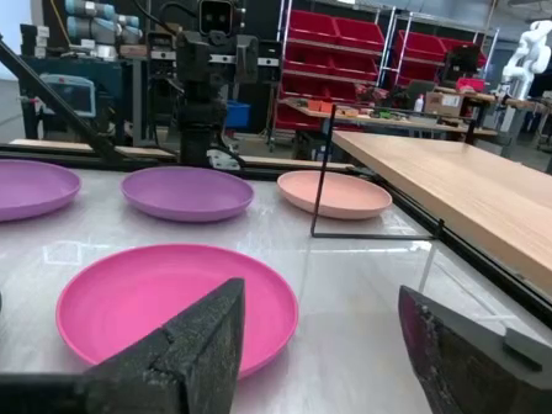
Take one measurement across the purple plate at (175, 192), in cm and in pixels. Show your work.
Actual span ≈ 18.2 cm
Opposite edges: (123, 194), (253, 194)
Apparent span = 253 - 123 = 130 px
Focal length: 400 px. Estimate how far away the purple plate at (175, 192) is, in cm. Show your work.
Distance = focal length * actual span / apparent span = 400 * 18.2 / 130 = 56.0 cm
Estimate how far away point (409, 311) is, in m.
0.097
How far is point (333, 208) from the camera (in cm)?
58.4
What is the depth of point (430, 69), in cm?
429.1
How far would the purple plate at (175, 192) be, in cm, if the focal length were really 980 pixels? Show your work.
Distance = focal length * actual span / apparent span = 980 * 18.2 / 130 = 137.2 cm
